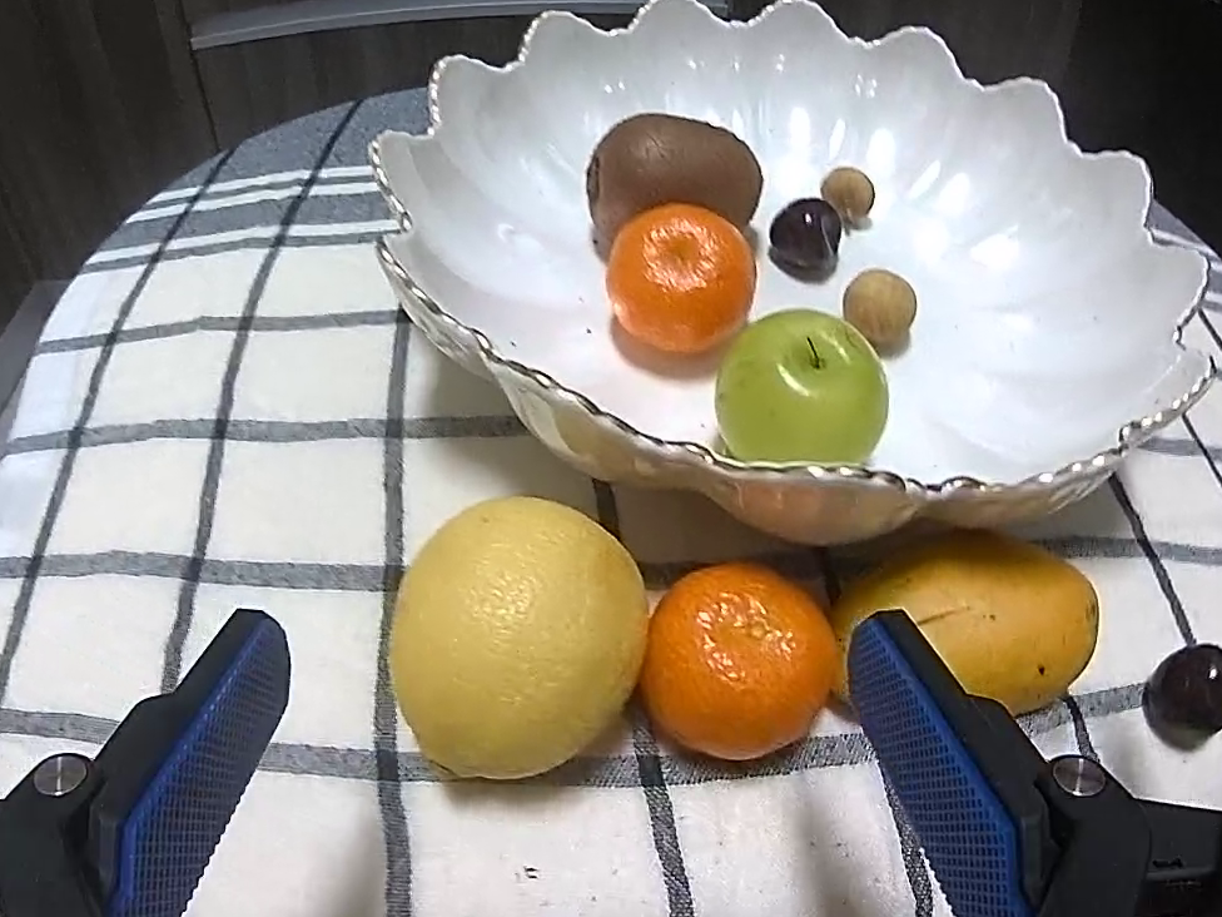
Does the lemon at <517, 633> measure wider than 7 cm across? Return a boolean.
False
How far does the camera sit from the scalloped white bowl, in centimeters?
From the lens, the scalloped white bowl is about 24 cm away.
